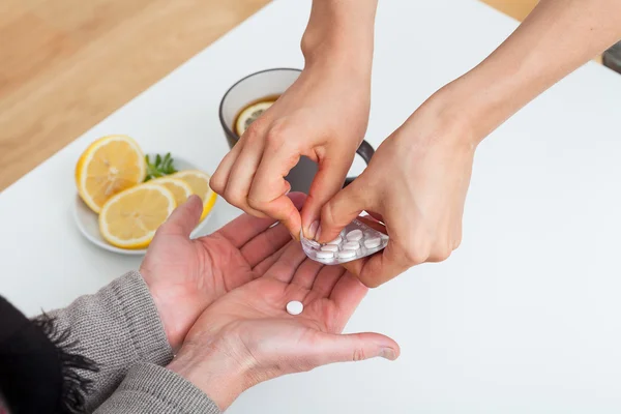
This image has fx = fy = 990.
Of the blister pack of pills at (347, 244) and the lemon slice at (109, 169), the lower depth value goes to the blister pack of pills.
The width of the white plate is 13 centimeters.
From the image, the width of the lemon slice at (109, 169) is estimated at 7 centimeters.
